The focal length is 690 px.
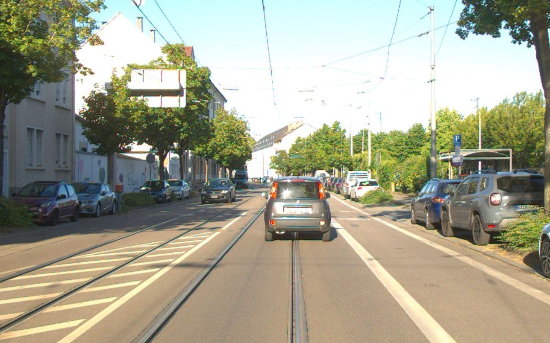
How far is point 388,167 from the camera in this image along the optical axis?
55.5 m

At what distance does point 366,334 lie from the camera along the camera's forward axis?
6.83 meters

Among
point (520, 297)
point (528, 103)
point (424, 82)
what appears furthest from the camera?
point (528, 103)

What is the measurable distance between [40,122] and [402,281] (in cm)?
2688

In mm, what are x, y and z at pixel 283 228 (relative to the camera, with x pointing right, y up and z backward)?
(185, -1248, -15802)

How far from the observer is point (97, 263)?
12.7m

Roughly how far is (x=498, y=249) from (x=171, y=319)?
8587 millimetres

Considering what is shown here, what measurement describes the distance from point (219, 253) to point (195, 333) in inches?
279

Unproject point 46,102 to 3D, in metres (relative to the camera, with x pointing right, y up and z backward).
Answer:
(-11.03, 3.17, -34.03)

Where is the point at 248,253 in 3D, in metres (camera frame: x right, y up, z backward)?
(-0.54, -1.58, -14.02)

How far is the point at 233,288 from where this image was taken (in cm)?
964

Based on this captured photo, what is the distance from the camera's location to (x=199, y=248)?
15049 millimetres

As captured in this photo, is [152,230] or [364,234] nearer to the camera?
[364,234]

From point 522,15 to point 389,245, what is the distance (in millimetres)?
5561

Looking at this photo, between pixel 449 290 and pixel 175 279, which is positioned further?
pixel 175 279

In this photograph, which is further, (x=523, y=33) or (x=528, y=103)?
(x=528, y=103)

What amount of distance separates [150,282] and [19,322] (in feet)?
8.82

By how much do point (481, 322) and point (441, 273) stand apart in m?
3.70

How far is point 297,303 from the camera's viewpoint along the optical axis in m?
8.53

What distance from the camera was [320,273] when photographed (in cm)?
1117

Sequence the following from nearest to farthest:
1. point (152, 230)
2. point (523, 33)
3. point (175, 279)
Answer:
point (175, 279) < point (523, 33) < point (152, 230)

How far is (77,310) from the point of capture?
8.11 m

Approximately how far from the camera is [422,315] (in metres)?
7.71
